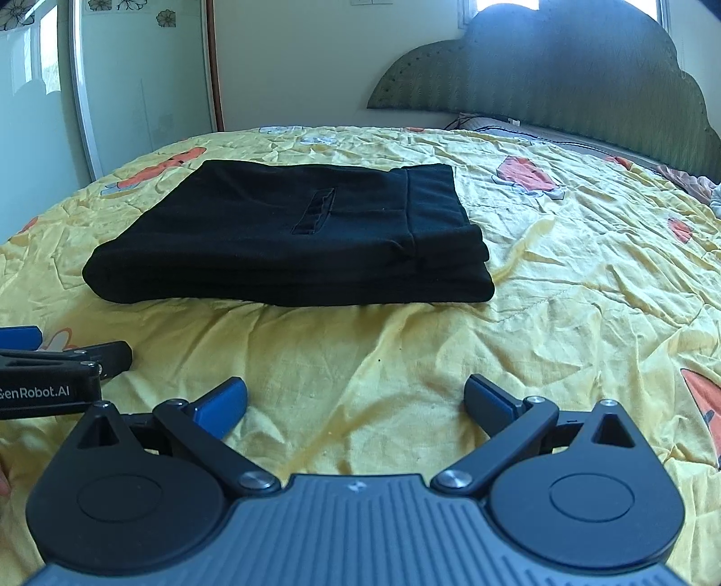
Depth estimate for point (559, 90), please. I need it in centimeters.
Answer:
The depth is 102.0 centimeters.
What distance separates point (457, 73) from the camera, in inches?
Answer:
Roughly 43.1 inches.
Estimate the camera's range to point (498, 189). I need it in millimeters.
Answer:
That's 349 millimeters.
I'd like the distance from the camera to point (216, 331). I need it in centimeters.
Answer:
It's about 17.4 centimeters away.
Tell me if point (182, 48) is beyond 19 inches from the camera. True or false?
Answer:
True.
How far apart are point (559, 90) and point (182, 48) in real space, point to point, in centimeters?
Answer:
Just about 160.5 centimeters.
